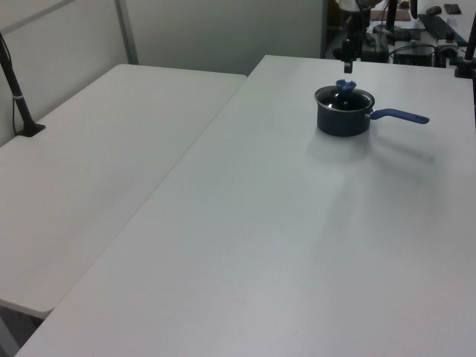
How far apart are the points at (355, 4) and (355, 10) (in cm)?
1.5
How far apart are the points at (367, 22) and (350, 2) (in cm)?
7.8
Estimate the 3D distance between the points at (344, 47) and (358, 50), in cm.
12.9
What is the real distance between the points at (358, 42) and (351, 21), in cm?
6.3
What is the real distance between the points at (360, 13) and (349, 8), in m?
0.04
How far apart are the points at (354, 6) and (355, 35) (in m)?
0.08
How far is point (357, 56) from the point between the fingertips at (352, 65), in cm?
4.4
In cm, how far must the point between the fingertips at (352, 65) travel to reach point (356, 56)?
4.4
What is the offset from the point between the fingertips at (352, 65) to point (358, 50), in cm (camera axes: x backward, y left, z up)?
-1.0, -2.0, 4.5
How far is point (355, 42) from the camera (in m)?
1.20
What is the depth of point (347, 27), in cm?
118.2
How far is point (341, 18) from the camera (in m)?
1.19
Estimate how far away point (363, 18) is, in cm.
116.2
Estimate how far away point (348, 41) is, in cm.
118.0
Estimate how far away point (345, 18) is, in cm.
117.5
